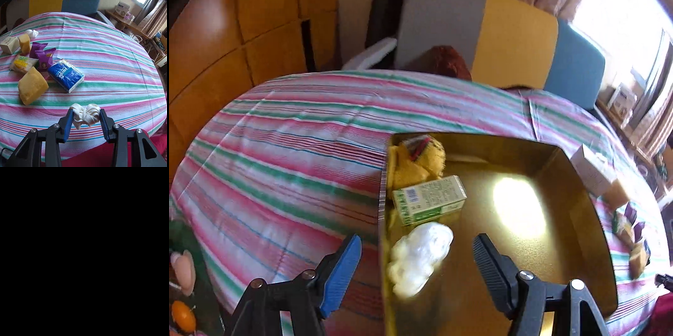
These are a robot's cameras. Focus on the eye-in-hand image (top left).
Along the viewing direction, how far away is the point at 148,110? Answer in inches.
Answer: Roughly 7.8 inches from the viewpoint.
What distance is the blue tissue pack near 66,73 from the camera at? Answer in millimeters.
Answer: Estimated at 171 millimeters.
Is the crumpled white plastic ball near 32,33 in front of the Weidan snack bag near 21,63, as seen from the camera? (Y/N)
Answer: N
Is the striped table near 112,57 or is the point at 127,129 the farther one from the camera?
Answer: That would be the striped table near 112,57.
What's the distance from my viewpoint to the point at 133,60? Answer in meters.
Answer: It's roughly 0.298 meters from the lens.
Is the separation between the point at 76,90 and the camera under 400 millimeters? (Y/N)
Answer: Y
